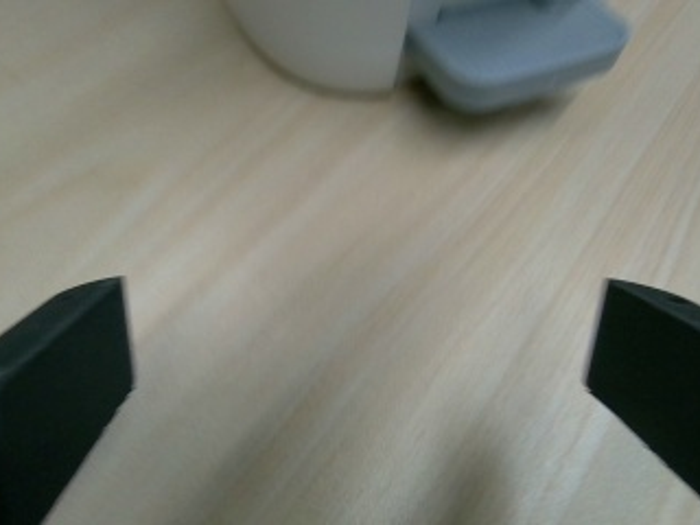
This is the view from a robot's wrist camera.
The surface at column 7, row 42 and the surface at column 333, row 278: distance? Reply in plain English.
The surface at column 7, row 42 and the surface at column 333, row 278 are 18.8 centimeters apart.
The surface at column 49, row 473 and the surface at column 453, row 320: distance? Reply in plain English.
The surface at column 49, row 473 and the surface at column 453, row 320 are 11.1 centimeters apart.
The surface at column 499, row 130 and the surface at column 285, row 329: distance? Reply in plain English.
The surface at column 499, row 130 and the surface at column 285, row 329 are 11.3 centimeters apart.
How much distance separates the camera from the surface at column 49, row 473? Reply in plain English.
In camera coordinates, the surface at column 49, row 473 has a depth of 6.1 centimeters.
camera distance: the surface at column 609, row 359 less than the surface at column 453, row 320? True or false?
True.
